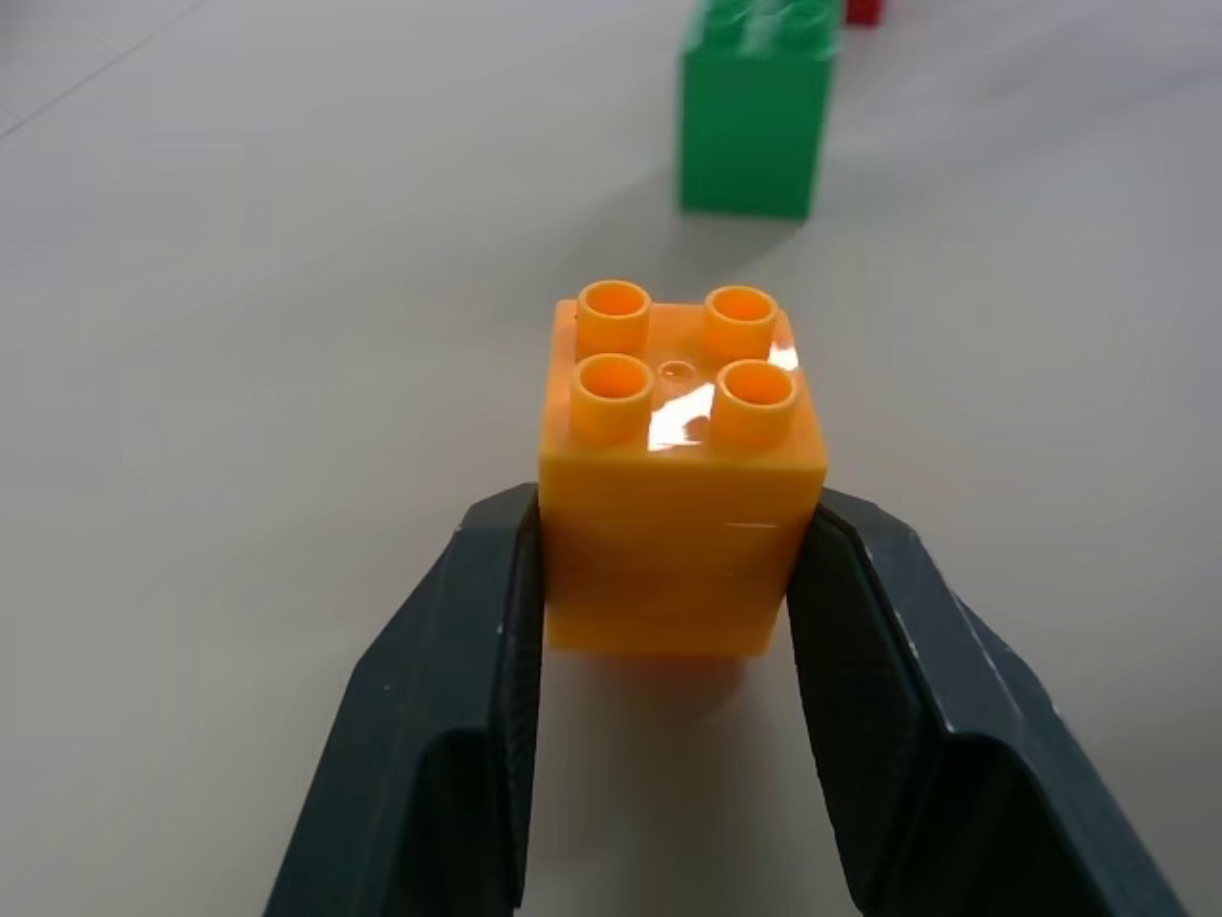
Based on the photo, the length of the yellow-orange cube at (682, 480) is estimated at 4.7 cm.
